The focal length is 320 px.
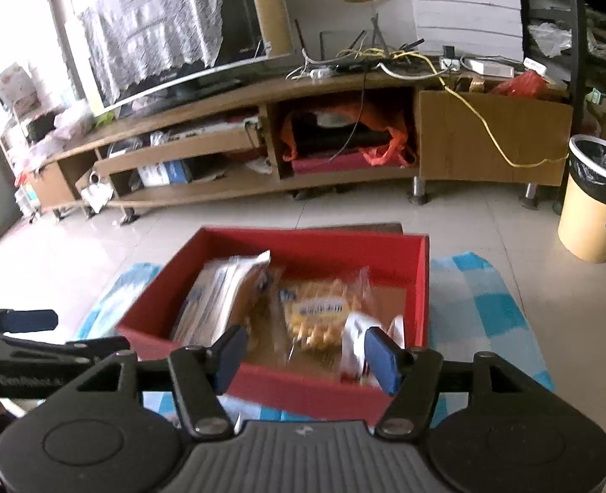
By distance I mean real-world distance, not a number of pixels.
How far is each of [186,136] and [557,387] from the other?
108.6 cm

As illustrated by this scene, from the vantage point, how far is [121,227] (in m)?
1.184

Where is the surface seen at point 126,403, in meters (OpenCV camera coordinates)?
(-0.040, 0.035, 0.057)

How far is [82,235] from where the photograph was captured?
123.9cm

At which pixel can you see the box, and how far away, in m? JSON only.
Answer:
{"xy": [301, 384], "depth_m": 0.202}

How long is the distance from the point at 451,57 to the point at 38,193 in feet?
6.652

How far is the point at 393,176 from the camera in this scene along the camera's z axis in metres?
0.835

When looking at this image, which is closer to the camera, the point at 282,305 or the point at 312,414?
the point at 312,414

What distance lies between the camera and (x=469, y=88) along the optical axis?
23.68 inches

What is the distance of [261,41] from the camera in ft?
2.684

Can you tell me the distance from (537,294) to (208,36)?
116.5 cm

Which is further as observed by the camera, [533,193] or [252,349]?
[533,193]

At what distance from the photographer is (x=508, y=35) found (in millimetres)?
702

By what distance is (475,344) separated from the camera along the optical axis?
10.45 inches

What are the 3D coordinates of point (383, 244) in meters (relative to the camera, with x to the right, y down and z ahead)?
(0.086, -0.003, 0.332)

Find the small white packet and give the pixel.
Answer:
(358,338)

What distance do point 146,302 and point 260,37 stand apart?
86.1 centimetres

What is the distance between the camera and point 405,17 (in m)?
0.809

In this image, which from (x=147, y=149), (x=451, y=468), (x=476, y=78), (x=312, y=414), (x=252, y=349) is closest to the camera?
(x=451, y=468)
